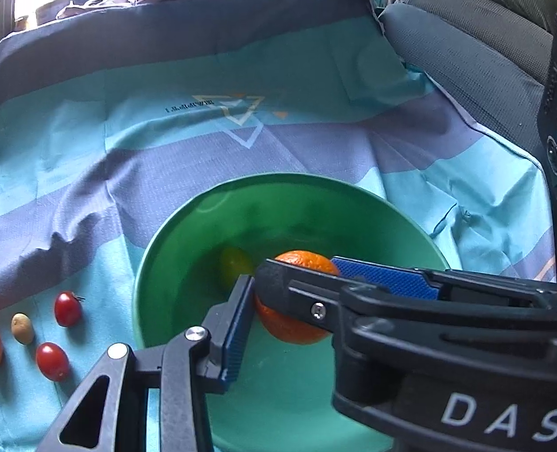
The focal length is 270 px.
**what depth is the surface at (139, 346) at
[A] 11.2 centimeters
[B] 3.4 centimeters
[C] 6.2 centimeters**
[A]

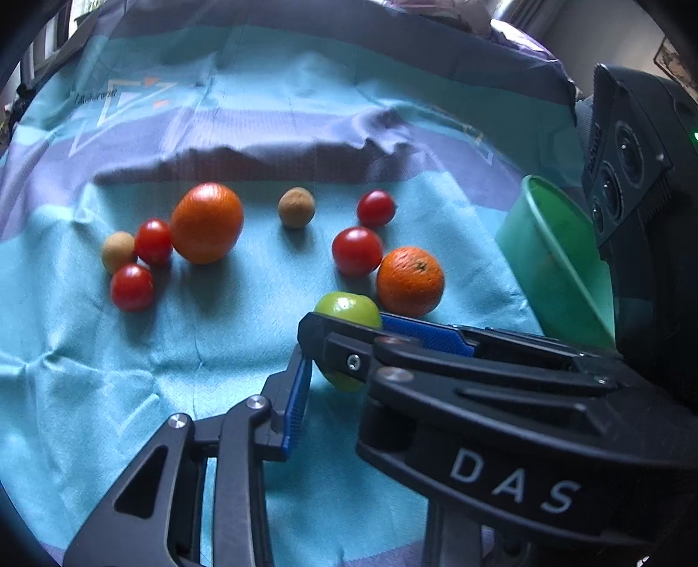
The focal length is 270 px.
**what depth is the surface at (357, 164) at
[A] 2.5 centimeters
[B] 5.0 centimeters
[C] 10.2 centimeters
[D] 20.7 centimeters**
[D]

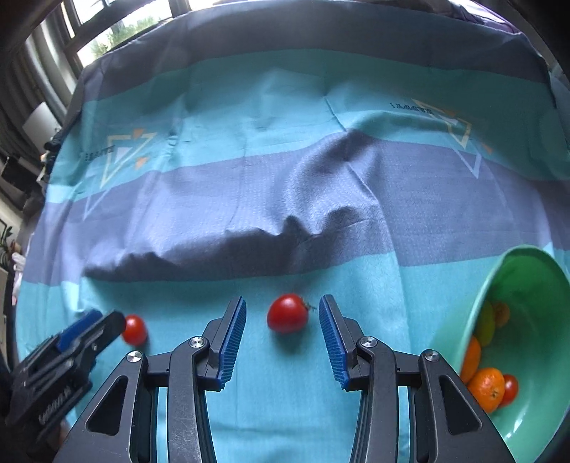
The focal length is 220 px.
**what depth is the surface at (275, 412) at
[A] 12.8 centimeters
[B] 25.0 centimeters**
[A]

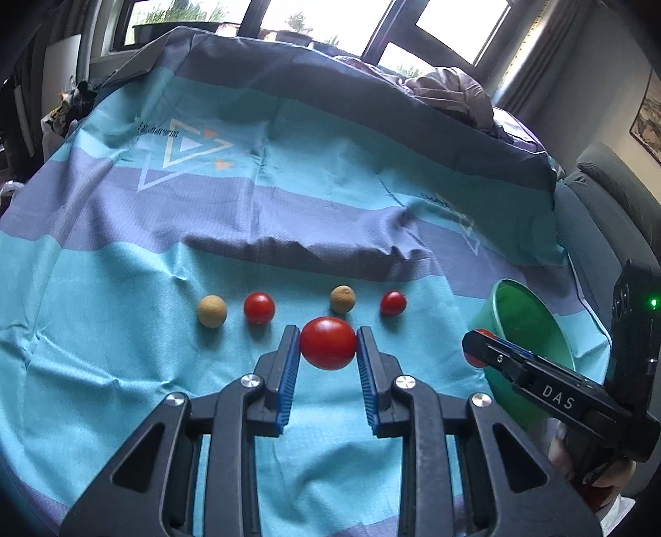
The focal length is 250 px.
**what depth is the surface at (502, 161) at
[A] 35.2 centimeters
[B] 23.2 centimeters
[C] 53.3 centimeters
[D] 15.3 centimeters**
[C]

